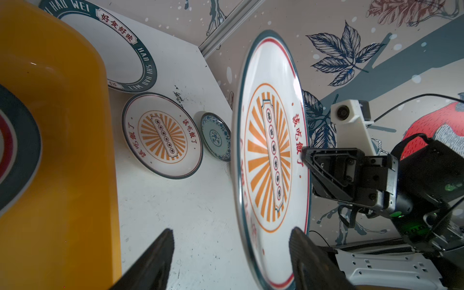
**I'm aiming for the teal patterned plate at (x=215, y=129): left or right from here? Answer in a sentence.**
With the gripper as reference, the teal patterned plate at (x=215, y=129) sits to the left.

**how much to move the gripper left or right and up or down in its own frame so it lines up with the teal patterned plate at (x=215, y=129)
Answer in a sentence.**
In the gripper's own frame, pointing the fingers straight at the teal patterned plate at (x=215, y=129) calls for a shift of 4.4 cm to the left and 10.9 cm down.

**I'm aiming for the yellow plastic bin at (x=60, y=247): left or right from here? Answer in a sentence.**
With the gripper as reference, the yellow plastic bin at (x=60, y=247) sits to the left.

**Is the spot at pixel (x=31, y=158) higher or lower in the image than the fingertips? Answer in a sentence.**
In the image, the spot at pixel (x=31, y=158) appears higher than the fingertips.

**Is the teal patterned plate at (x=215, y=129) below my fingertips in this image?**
No.

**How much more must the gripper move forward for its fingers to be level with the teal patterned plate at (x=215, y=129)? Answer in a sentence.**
Depth-wise, along the approach, the teal patterned plate at (x=215, y=129) lies in front of the fingers by 41.0 cm.

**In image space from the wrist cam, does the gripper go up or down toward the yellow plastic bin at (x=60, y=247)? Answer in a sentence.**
To aim directly at the yellow plastic bin at (x=60, y=247), the end effector must shift, in its own camera frame, down.

